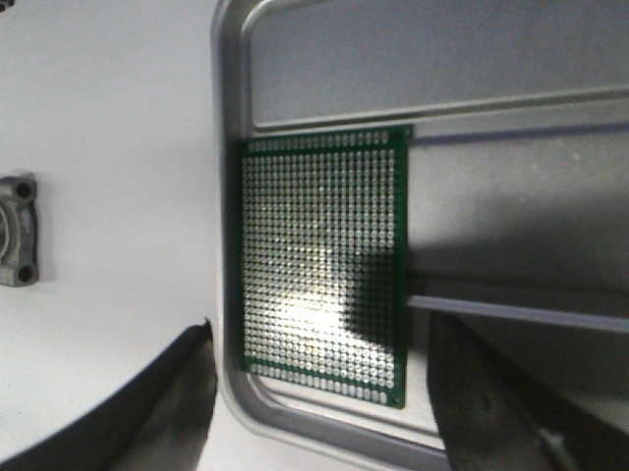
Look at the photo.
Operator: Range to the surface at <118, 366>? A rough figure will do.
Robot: About 21 cm
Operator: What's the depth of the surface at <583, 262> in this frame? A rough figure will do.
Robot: About 11 cm
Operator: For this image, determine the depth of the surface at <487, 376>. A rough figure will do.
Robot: About 9 cm
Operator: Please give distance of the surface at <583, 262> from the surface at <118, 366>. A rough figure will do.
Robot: About 18 cm
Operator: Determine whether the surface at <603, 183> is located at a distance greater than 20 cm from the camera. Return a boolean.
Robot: False
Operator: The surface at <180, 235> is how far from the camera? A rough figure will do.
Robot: About 19 cm
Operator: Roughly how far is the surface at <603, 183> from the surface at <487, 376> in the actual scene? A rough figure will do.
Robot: About 6 cm
